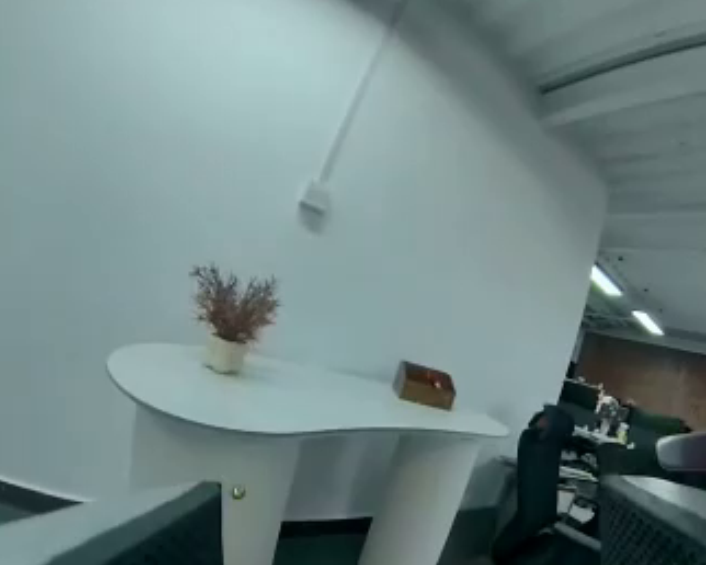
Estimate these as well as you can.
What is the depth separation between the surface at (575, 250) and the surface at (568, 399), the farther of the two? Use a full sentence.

The front-to-back separation from the surface at (575, 250) back to the surface at (568, 399) is 1.52 m.

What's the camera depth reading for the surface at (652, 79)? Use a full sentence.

Relative to the camera, the surface at (652, 79) sits at a depth of 1.07 m.

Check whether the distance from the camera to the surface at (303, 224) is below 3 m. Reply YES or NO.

YES

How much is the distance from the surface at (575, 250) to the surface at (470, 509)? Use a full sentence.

The direct distance between the surface at (575, 250) and the surface at (470, 509) works out to 1.83 m.

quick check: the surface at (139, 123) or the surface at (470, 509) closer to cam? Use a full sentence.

Looking at the surface at (139, 123) and the surface at (470, 509), what sits nearer the lens is the surface at (139, 123).

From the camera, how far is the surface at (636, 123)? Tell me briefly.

The depth of the surface at (636, 123) is 1.48 m.

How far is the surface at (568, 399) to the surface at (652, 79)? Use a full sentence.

The actual distance between the surface at (568, 399) and the surface at (652, 79) is close to 3.69 m.

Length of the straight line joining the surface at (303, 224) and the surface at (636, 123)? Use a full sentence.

The surface at (303, 224) and the surface at (636, 123) are 2.05 m apart.

